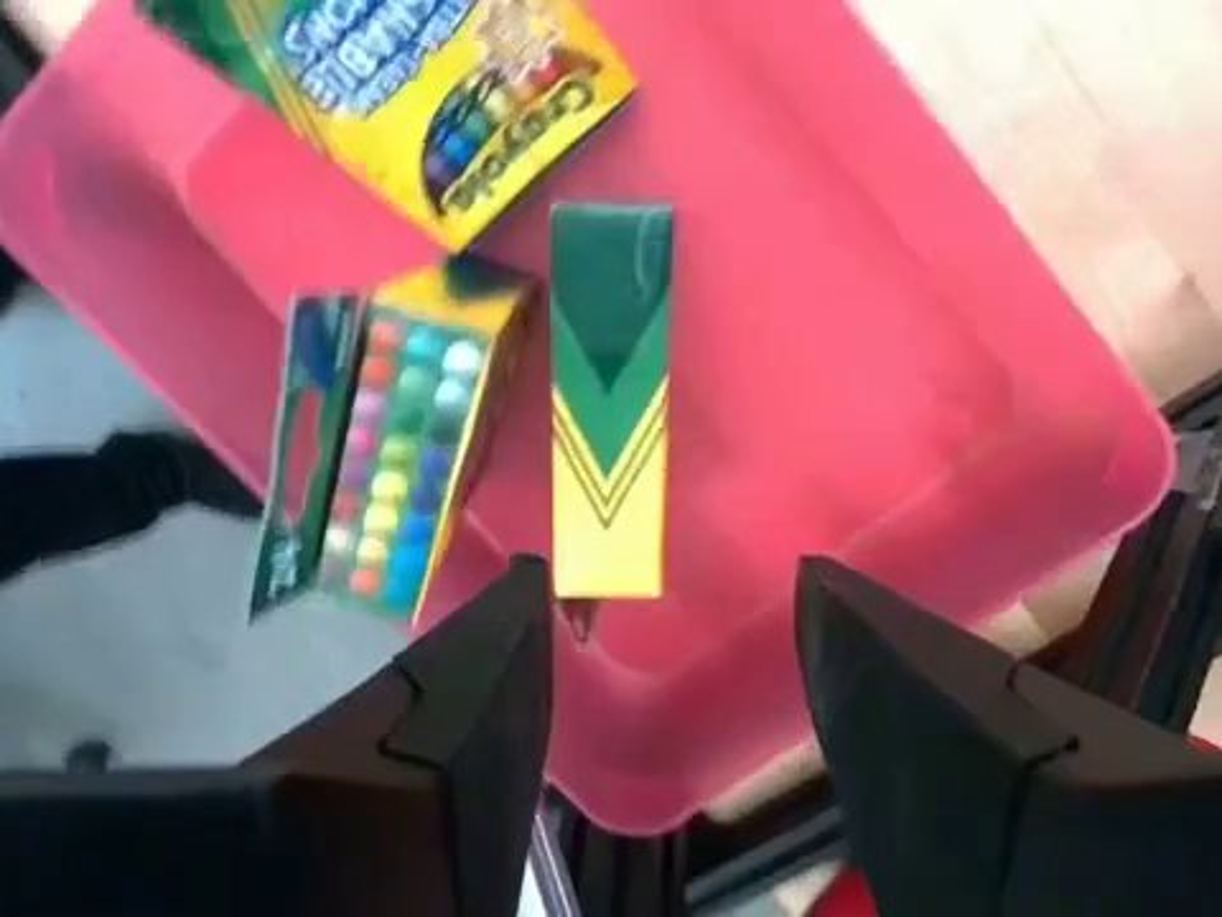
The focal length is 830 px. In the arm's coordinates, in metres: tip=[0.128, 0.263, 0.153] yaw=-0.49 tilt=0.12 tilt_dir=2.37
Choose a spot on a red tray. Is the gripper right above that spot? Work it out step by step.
Red tray: pixel (917, 383)
Going straight down, the gripper lands at: (697, 348)
Offset right in the image ≈ 0.069 m
Offset up in the image ≈ -0.010 m
Image right, in the arm's axes = (cos(yaw), sin(yaw)) = (cos(-0.49), sin(-0.49)) = (0.882, -0.471)
Image up, in the arm's axes = (-sin(yaw), cos(yaw)) = (0.471, 0.882)
Move = offset right × image right + offset up × image up = 0.069 × (0.882, -0.471) + (-0.010) × (0.471, 0.882) = (0.056, -0.041) m
New position = tip + move = (0.128, 0.263) + (0.056, -0.041) = (0.184, 0.222) m
Length of the move = √(0.056² + (-0.041)²) = 0.069 m
Lined up (within 0.02 m)? 0.069 ≥ 0.02, so no
